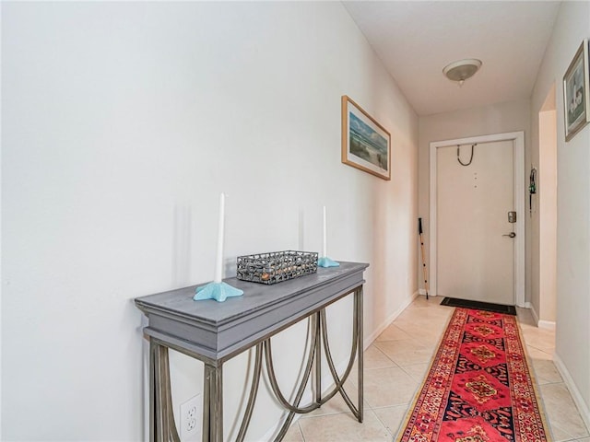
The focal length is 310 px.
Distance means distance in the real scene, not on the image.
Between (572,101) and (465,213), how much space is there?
7.58ft

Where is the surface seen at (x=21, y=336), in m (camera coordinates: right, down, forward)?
(-0.59, 0.25, 0.68)

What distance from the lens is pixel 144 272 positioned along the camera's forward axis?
3.01ft

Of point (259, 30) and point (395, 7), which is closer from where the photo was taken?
point (259, 30)

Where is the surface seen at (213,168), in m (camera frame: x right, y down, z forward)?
(-0.30, -0.19, 1.14)

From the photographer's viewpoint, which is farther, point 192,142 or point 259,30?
point 259,30

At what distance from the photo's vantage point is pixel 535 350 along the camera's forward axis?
2.45 meters

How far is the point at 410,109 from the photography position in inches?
152

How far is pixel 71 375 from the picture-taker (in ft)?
2.49

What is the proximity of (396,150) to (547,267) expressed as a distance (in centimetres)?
180

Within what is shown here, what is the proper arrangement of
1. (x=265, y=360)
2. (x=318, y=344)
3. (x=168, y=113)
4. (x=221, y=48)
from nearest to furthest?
(x=168, y=113)
(x=221, y=48)
(x=265, y=360)
(x=318, y=344)

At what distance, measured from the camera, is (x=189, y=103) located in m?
1.05

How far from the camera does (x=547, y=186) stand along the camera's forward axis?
2.90 metres

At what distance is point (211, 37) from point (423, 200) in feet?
12.3

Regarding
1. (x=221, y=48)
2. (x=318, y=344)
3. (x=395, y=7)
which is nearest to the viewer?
(x=221, y=48)

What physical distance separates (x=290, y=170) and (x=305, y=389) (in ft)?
3.83

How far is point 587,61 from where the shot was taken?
1.60 meters

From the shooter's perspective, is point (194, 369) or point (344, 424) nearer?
point (194, 369)

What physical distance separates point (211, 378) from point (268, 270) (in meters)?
0.40

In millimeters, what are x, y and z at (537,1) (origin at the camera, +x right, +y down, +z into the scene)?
(1601, -1449, 2064)

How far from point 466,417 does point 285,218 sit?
54.6 inches

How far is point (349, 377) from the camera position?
6.69ft

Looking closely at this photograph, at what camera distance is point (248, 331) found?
83 cm
